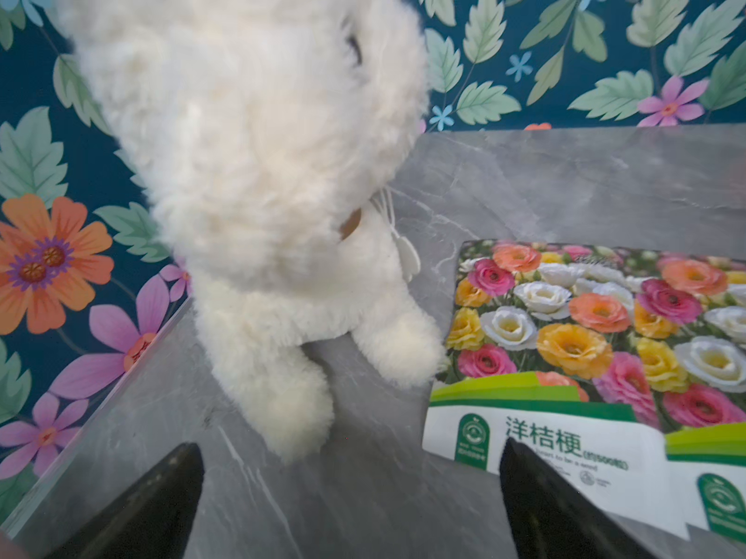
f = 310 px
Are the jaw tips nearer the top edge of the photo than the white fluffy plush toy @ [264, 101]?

No.

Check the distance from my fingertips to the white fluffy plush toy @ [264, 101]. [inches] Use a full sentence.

From the fingertips, the distance to the white fluffy plush toy @ [264, 101] comes to 3.8 inches.

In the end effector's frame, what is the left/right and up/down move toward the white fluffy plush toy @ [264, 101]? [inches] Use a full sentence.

In the gripper frame, pointing the fingers straight at the white fluffy plush toy @ [264, 101] calls for a shift of 0.9 inches to the left and 3.6 inches up.

